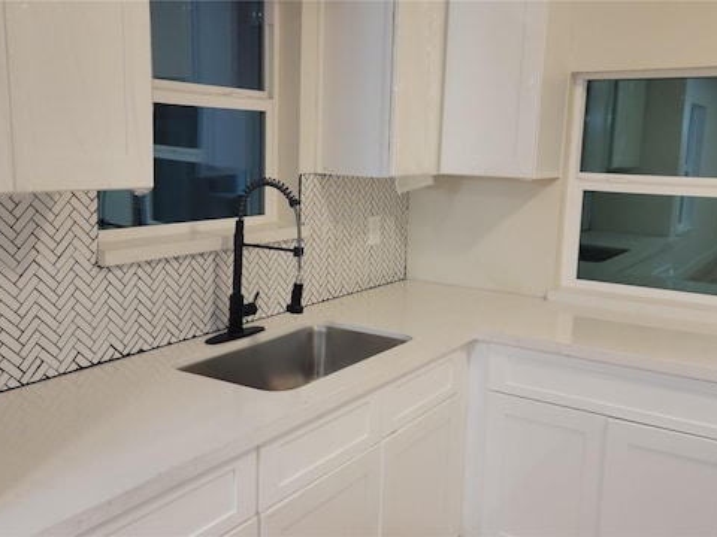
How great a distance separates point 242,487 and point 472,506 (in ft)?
3.92

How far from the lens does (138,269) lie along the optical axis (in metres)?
2.00

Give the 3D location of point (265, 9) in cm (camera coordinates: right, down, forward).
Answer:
(-31, -86, 249)

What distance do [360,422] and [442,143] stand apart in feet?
3.96

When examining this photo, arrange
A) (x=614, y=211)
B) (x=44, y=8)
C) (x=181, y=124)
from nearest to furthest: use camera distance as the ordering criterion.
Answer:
1. (x=44, y=8)
2. (x=181, y=124)
3. (x=614, y=211)

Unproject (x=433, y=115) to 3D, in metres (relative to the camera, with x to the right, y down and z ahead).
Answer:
(0.27, -0.54, 2.65)

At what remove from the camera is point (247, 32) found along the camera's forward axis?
2489 millimetres

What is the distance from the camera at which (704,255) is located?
2641 mm

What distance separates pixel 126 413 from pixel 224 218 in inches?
38.2

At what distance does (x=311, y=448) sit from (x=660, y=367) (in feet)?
3.34

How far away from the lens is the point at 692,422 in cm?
208

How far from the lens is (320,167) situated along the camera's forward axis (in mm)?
2552

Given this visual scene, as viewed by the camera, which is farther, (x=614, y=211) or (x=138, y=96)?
(x=614, y=211)

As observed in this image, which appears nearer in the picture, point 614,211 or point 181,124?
point 181,124

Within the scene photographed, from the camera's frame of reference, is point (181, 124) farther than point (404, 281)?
No

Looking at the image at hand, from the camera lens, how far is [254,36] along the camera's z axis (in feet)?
8.22

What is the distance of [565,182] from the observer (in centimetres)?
284

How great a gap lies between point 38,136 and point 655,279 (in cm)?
219

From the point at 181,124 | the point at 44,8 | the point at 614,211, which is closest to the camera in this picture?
the point at 44,8

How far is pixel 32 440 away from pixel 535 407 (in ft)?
4.85

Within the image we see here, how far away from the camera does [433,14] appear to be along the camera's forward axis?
2551 mm

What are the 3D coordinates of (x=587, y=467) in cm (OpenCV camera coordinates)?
(69, 60, 226)

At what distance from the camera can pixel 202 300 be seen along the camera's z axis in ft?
7.29
